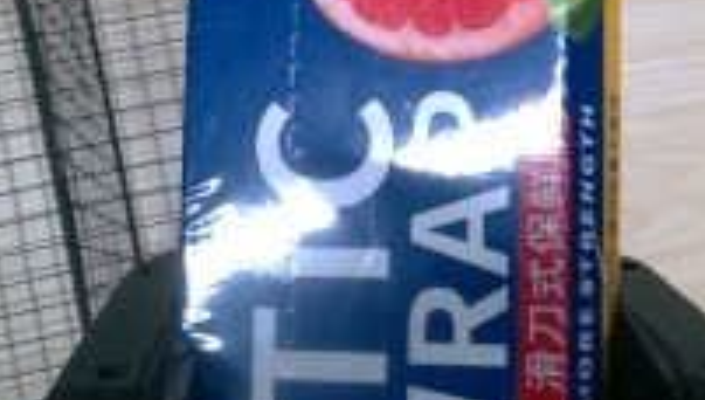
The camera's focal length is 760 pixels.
Taking 200 mm as the threshold, is pixel <363, 345> beyond it from the camera? Reply YES or NO.
NO
From the camera's point of view, which is nearer: pixel <668, 64> or pixel <219, 257>?
pixel <219, 257>
Quick one: depth of pixel <285, 71>? Answer in millimeters.
85 mm
Give me the depth of pixel <268, 233>. Answer in millimeters.
84 mm
I'd like the distance from the camera to pixel <271, 57>. Answer in millimeters.
85 mm
Guess how far pixel <334, 96> is from the lens. Answer in millimeters.
84 mm
